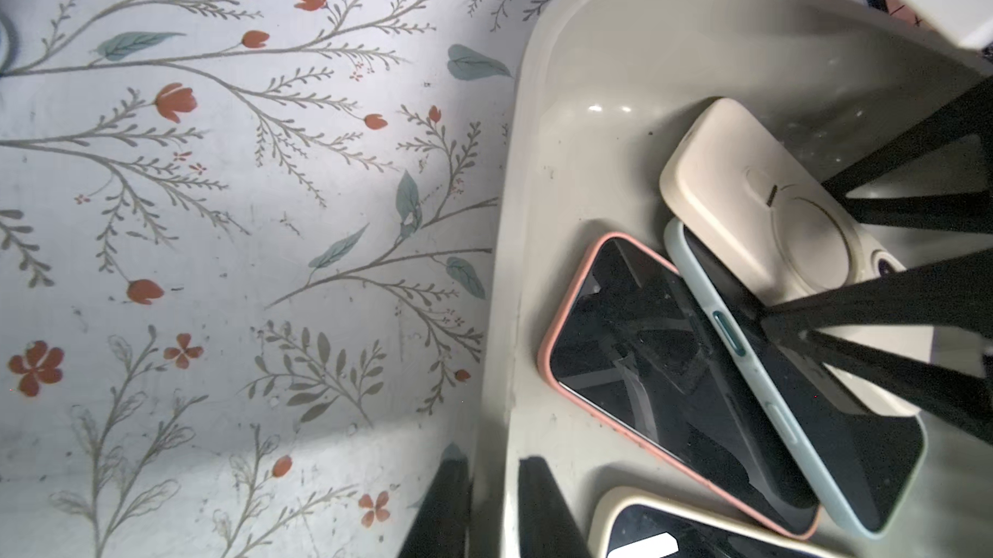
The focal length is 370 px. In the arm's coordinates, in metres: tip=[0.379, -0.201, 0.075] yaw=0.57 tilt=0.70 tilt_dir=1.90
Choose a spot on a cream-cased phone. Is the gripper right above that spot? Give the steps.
Cream-cased phone: at (730, 187)
Spot straight below the gripper: (488, 476)
Offset right in the image ≈ 0.111 m
Offset up in the image ≈ 0.095 m
Image right, in the arm's axes = (cos(yaw), sin(yaw)) = (cos(0.57), sin(0.57)) = (0.842, 0.540)
Image up, in the arm's axes = (-sin(yaw), cos(yaw)) = (-0.540, 0.842)
Move = offset right × image right + offset up × image up = 0.111 × (0.842, 0.540) + 0.095 × (-0.540, 0.842) = (0.042, 0.140) m
Goal = tip + move = (0.379, -0.201) + (0.042, 0.140) = (0.421, -0.061) m
Length of the move = √(0.042² + 0.140²) = 0.146 m
Lined up (within 0.02 m)? 0.146 ≥ 0.02, so no
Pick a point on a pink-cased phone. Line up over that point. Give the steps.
Pink-cased phone: at (645, 361)
Spot straight below the gripper: (488, 476)
Offset right in the image ≈ 0.077 m
Offset up in the image ≈ 0.026 m
Image right, in the arm's axes = (cos(yaw), sin(yaw)) = (cos(0.57), sin(0.57)) = (0.842, 0.540)
Image up, in the arm's axes = (-sin(yaw), cos(yaw)) = (-0.540, 0.842)
Move = offset right × image right + offset up × image up = 0.077 × (0.842, 0.540) + 0.026 × (-0.540, 0.842) = (0.051, 0.063) m
Goal = tip + move = (0.379, -0.201) + (0.051, 0.063) = (0.430, -0.138) m
Length of the move = √(0.051² + 0.063²) = 0.081 m
Lined up to begin with (within 0.02 m)? 0.081 ≥ 0.02, so no
